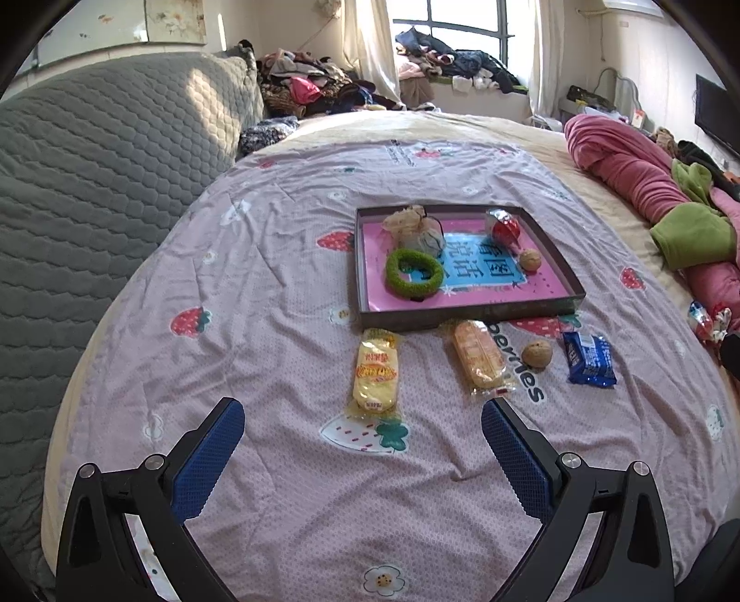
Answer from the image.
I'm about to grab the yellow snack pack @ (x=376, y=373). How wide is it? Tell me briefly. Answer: Probably around 3.9 cm.
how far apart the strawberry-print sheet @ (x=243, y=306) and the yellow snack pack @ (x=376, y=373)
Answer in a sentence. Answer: I get 20.6 cm.
